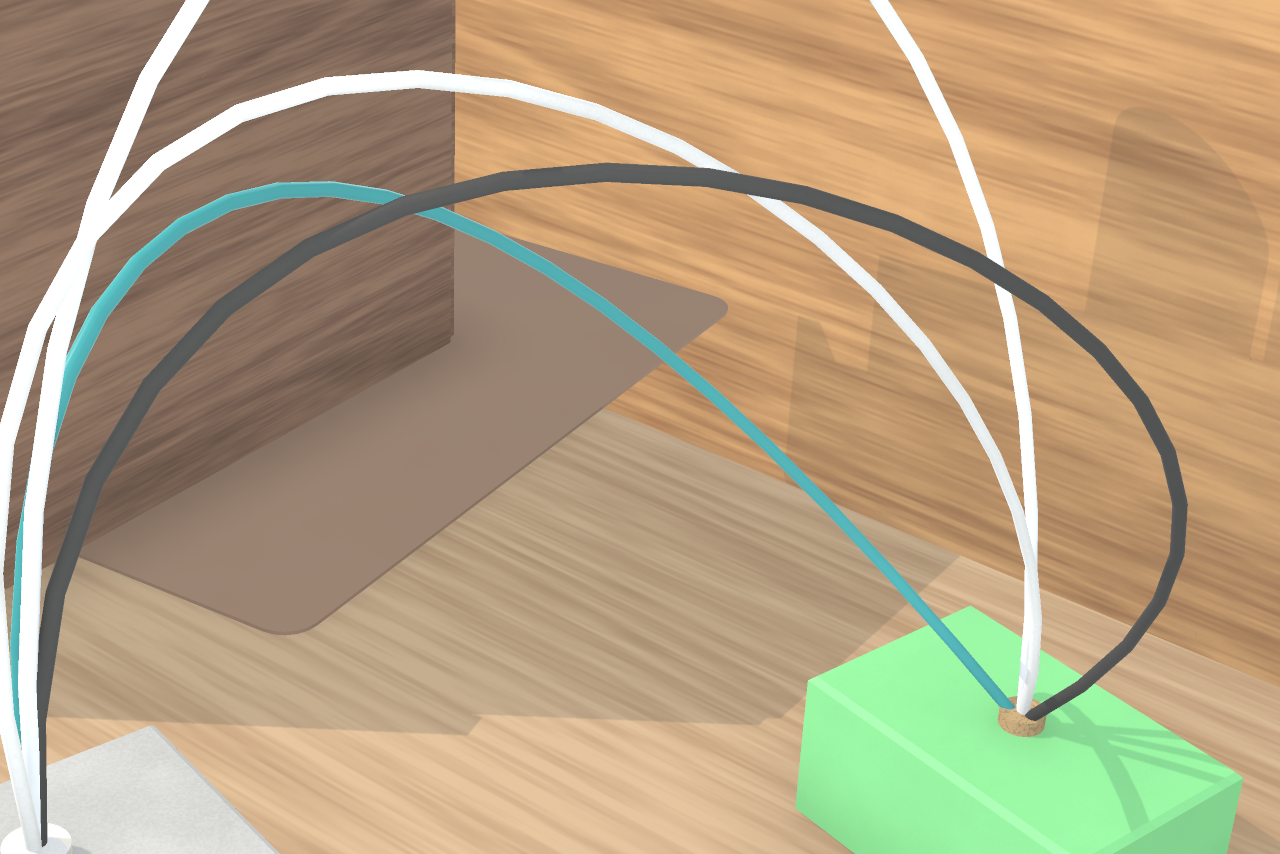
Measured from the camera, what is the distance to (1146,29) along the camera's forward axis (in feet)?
3.768

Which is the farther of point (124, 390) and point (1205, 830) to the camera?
point (124, 390)

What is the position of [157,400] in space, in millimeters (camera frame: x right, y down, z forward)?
(-189, -10, 880)

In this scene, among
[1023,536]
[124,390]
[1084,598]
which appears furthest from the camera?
[1084,598]

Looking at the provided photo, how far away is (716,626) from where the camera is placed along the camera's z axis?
84.5 centimetres

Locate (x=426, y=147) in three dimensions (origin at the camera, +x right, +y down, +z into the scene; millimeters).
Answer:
(-92, -121, 974)

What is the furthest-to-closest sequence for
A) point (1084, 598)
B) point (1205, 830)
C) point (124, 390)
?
point (1084, 598) → point (124, 390) → point (1205, 830)

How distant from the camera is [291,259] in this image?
43.8 cm

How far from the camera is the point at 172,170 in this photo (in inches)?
33.34

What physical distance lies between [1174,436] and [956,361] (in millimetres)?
137

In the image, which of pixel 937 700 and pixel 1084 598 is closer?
pixel 937 700

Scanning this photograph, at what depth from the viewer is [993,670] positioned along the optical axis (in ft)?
2.397

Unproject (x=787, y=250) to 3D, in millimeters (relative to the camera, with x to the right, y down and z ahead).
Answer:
(88, -106, 1346)

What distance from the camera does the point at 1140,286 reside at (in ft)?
3.956

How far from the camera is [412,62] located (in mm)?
947

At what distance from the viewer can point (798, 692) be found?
811mm

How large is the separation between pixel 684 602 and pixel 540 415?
0.153m

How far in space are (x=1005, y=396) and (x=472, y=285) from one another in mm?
354

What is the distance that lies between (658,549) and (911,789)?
217mm

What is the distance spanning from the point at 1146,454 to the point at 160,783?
2.757 feet

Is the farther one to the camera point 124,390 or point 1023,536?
point 124,390

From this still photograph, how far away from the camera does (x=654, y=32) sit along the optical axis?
4.422ft

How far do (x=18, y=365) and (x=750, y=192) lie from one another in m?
0.149
